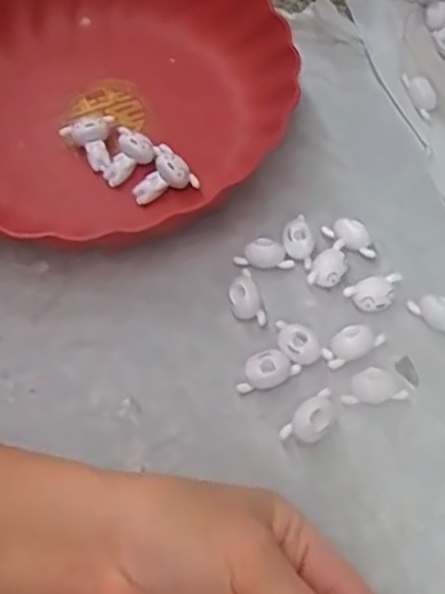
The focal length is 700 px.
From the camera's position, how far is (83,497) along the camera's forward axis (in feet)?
0.91

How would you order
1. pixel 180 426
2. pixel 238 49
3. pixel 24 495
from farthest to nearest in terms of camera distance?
pixel 238 49, pixel 180 426, pixel 24 495

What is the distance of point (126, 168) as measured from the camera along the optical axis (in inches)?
17.30

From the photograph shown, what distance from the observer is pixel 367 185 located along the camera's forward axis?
441 mm

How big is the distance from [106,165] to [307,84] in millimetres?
158

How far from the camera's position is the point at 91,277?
412mm

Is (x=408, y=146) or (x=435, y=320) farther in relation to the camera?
(x=408, y=146)

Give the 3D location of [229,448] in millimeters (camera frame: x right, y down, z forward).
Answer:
(4, 74, 363)

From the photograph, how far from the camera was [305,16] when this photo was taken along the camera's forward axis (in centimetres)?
48.3

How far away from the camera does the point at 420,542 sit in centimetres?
34.1

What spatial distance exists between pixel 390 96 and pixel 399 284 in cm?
15.1

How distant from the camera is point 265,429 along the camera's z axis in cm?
36.6

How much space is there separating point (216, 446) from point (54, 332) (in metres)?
0.11

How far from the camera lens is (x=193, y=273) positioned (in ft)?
1.35

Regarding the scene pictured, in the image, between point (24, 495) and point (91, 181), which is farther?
point (91, 181)

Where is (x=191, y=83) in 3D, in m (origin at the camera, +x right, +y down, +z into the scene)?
(-0.023, -0.151, 0.485)

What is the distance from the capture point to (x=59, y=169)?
0.45 metres

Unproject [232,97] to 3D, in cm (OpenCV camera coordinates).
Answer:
(0.7, -13.5, 46.6)

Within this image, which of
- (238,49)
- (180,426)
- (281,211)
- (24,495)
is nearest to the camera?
(24,495)

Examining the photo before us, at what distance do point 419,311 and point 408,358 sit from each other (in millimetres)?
29

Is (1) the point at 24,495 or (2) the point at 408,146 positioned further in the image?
(2) the point at 408,146

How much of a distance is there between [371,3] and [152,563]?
40.8 centimetres

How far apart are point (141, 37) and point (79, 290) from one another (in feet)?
0.70
